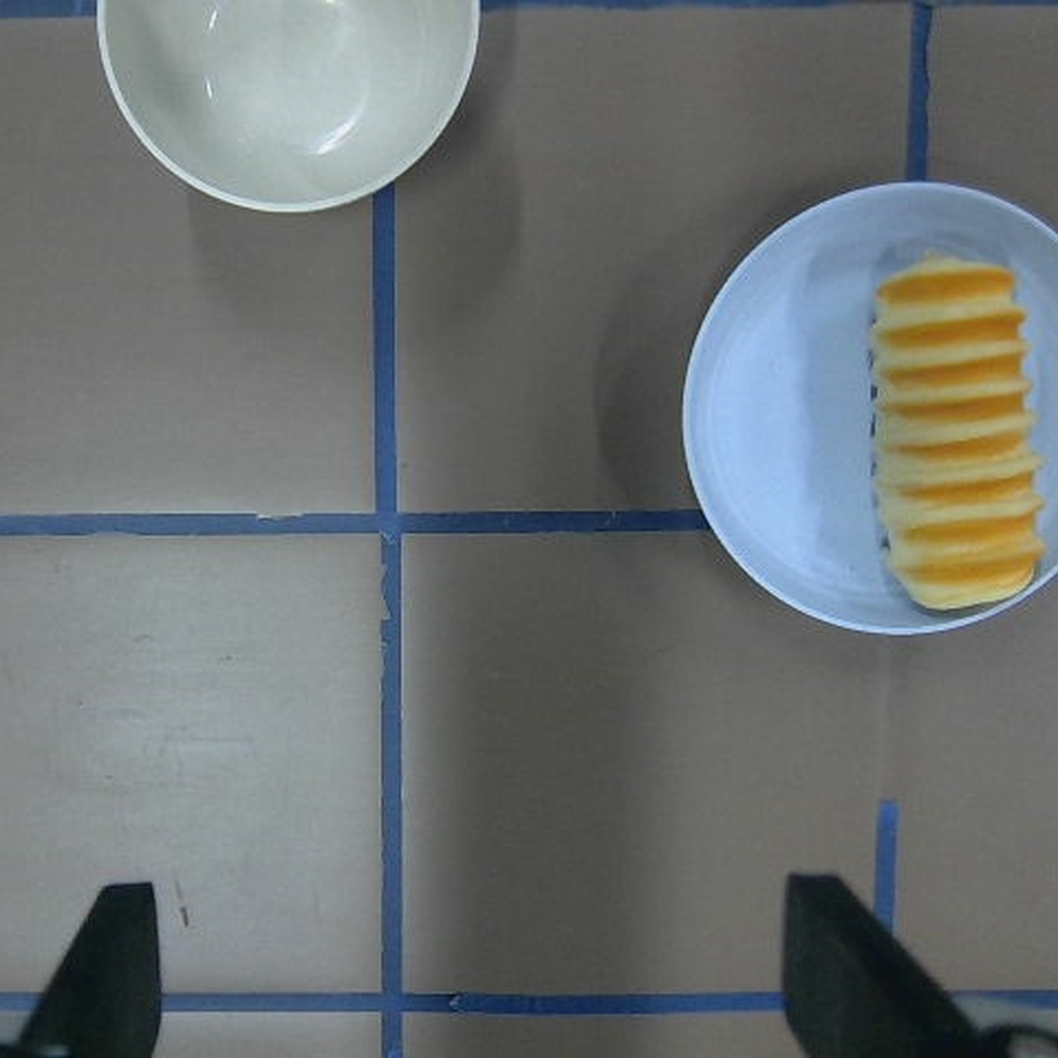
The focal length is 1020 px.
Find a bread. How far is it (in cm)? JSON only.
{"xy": [955, 461], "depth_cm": 43.2}
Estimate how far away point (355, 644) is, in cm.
49.0
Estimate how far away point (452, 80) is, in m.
0.428
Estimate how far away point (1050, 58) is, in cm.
46.0
